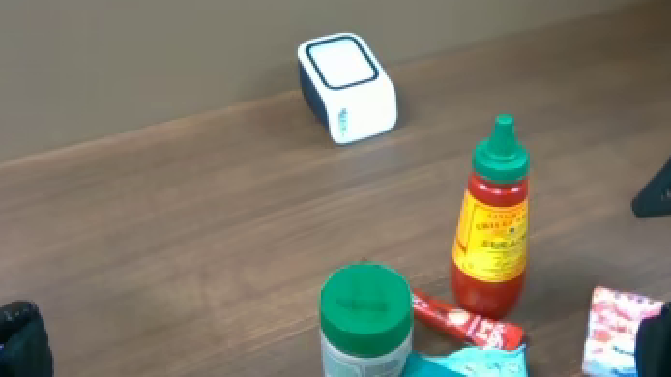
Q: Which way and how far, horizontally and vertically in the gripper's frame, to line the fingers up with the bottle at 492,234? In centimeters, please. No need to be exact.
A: You'd move 10 cm to the right and 22 cm down.
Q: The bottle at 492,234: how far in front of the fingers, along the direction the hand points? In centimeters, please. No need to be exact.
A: It's 31 cm.
